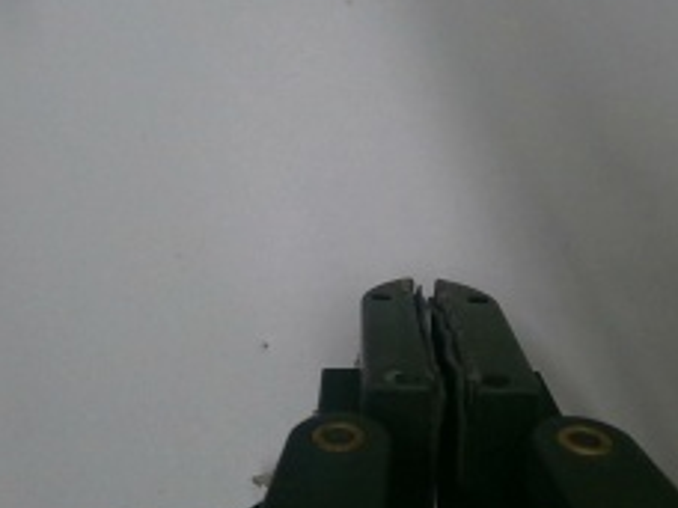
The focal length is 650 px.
pixel (444,200) distance from viewpoint (metres): 0.120
pixel (637,111) depth (metres): 0.122
pixel (388,43) z-depth (metres): 0.132
